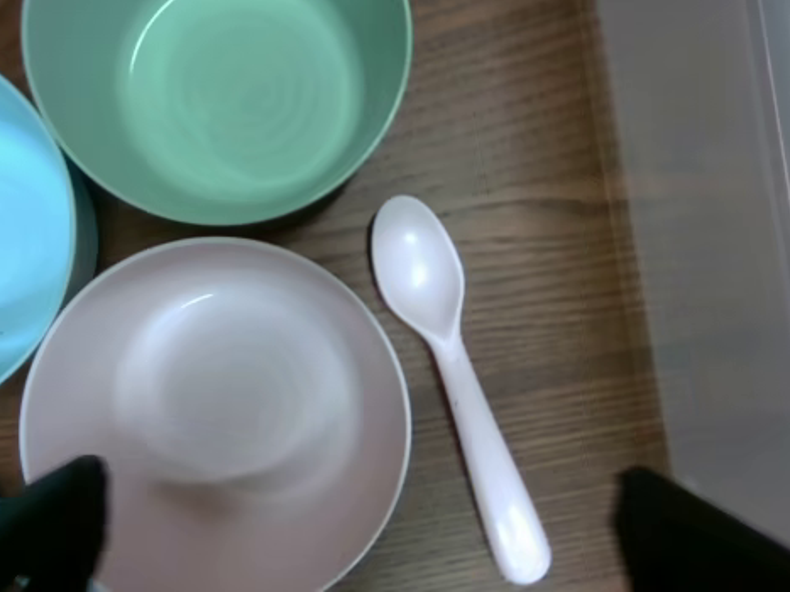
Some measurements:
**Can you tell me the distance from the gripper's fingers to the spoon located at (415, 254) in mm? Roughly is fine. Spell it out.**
one hundred twenty-six millimetres

